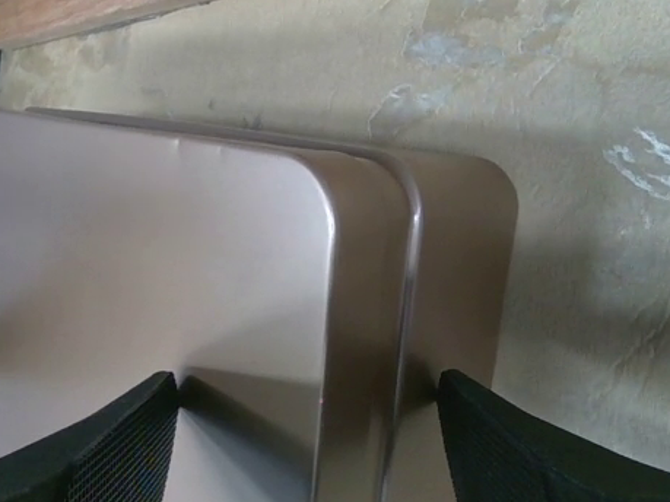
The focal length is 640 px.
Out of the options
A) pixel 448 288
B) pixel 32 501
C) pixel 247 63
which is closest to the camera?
pixel 32 501

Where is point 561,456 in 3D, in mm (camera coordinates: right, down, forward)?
(31, 28, 88)

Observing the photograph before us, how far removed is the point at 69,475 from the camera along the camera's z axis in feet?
0.265

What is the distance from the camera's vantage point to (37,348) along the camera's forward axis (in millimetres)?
193

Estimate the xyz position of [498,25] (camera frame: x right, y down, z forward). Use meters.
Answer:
(0.045, -0.062, 0.172)

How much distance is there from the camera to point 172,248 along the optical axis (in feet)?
0.468

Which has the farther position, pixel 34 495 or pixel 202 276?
pixel 202 276

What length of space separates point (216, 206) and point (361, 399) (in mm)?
49

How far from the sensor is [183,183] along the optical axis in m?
0.137

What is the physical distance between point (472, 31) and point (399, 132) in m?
0.036

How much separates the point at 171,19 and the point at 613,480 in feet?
0.816

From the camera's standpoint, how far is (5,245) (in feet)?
0.655

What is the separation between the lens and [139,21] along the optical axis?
279 millimetres

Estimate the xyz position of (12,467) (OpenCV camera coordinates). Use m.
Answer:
(-0.043, 0.029, 0.084)

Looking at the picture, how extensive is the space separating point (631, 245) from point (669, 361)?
0.093ft

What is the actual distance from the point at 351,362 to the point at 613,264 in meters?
0.077

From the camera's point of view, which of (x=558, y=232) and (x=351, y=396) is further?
(x=558, y=232)

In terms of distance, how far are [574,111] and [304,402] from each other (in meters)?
0.101

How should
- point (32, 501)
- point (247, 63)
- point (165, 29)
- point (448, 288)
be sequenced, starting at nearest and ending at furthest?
1. point (32, 501)
2. point (448, 288)
3. point (247, 63)
4. point (165, 29)

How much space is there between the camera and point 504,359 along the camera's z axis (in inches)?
7.05

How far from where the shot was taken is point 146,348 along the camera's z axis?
0.504 ft

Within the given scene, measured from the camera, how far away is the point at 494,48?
0.568 feet

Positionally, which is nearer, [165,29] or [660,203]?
[660,203]
